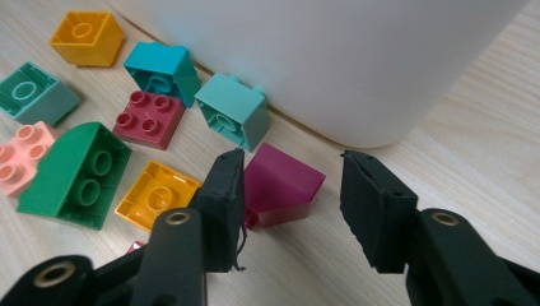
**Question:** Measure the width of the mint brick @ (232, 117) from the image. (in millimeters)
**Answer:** 41 mm

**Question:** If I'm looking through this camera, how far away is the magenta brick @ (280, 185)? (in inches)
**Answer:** 4 in

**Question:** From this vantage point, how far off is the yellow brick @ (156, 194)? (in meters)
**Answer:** 0.14 m

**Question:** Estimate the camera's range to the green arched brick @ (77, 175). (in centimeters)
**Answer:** 12 cm

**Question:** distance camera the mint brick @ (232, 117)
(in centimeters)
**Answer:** 13 cm

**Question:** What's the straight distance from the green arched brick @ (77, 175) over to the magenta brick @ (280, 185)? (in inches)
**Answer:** 4 in

